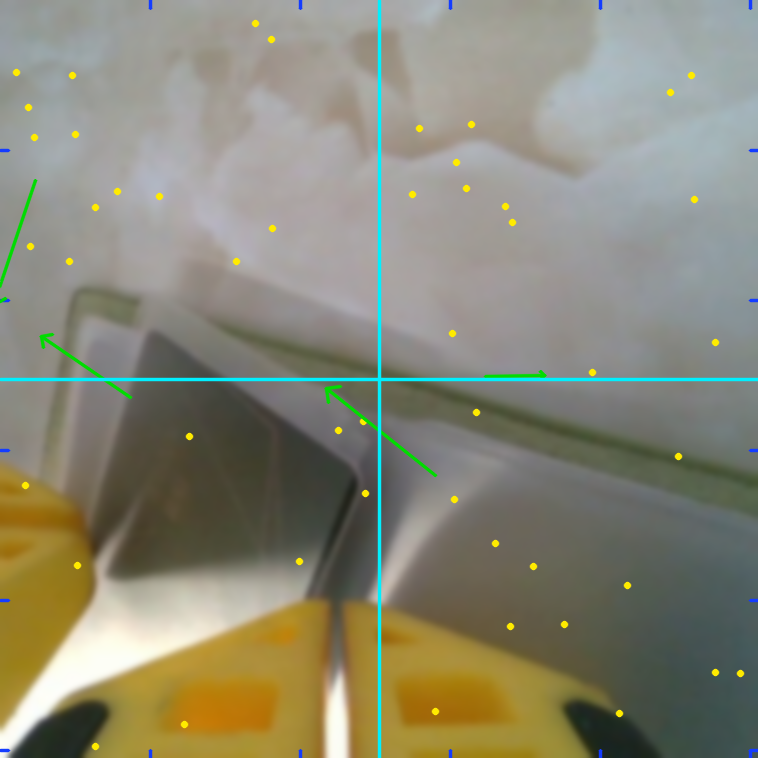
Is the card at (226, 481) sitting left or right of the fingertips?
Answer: left
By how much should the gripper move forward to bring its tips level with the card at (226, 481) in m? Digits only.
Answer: 0.034
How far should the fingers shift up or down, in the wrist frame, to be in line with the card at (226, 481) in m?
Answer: up by 0.003
